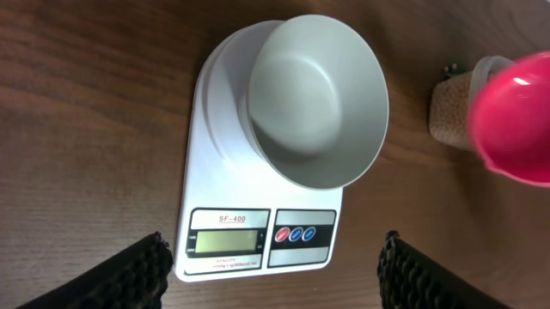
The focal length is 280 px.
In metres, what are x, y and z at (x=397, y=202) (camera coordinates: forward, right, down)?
(0.351, 0.152, 0.060)

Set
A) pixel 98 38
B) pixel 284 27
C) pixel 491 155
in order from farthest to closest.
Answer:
pixel 98 38 → pixel 284 27 → pixel 491 155

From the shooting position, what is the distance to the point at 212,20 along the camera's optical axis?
23.7cm

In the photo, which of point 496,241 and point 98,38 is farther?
point 496,241

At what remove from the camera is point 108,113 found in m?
0.203

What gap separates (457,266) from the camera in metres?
0.416

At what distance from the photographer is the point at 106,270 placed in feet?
0.223

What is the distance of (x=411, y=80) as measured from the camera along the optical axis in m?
0.359

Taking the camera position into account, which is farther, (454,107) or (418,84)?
(418,84)

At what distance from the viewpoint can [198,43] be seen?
232mm

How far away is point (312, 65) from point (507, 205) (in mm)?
480

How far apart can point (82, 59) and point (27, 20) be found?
0.118 ft

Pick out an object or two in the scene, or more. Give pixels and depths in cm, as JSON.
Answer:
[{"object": "beads", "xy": [451, 106], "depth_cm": 34.0}]

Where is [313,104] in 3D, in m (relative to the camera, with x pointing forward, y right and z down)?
(0.238, 0.031, -0.043)

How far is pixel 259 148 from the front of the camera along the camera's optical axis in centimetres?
16.8

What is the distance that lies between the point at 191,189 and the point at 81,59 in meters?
0.120

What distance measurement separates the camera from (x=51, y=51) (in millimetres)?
187

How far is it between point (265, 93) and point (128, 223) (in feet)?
0.476
